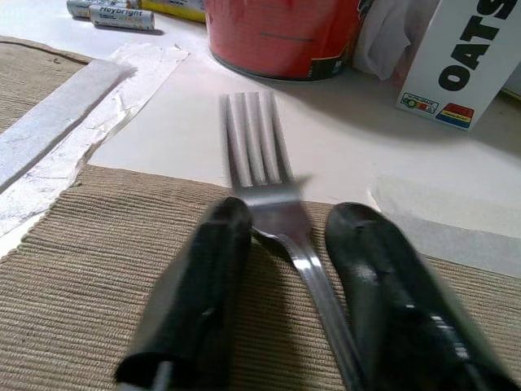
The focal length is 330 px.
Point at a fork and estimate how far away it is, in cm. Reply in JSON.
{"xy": [258, 168], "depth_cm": 13.8}
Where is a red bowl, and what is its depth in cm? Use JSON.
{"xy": [281, 37], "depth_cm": 19.3}
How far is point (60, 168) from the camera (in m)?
0.128
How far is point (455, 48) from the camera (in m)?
0.166
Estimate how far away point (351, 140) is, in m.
0.166
